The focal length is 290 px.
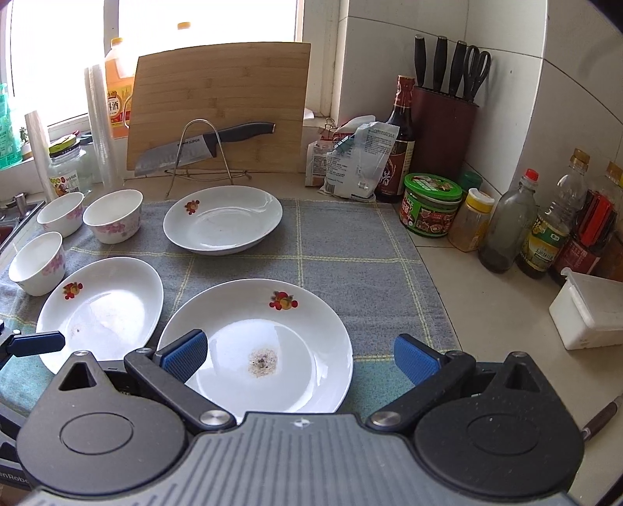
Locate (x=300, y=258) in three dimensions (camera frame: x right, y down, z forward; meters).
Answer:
(-0.003, -0.009, 0.392)

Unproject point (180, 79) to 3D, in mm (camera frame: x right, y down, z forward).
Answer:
(-230, -349, 430)

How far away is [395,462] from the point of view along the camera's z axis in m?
0.042

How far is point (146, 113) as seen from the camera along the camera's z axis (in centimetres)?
45.1

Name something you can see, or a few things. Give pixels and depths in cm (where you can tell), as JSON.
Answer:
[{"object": "white box", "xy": [588, 311]}, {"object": "grey-green towel", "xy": [351, 249], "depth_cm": 41.2}, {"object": "cutting board", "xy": [218, 105], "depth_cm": 44.9}, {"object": "wire stand", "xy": [203, 144]}, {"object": "knife block", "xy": [444, 129], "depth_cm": 43.8}]

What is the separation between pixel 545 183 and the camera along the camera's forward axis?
33.5 cm

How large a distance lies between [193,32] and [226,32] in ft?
0.278

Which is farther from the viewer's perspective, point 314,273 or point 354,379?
point 314,273

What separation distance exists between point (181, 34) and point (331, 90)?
382 millimetres

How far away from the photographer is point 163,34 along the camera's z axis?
43.5 centimetres

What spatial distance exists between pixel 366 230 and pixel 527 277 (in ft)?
1.006

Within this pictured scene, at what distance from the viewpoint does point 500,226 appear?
362 mm

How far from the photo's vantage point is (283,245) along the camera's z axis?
16.19 inches

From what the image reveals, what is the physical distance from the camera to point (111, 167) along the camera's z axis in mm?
493

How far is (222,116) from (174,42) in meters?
0.279

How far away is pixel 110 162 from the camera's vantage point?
0.485 metres

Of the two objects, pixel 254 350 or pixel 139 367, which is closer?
pixel 139 367

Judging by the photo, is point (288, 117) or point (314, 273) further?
point (288, 117)
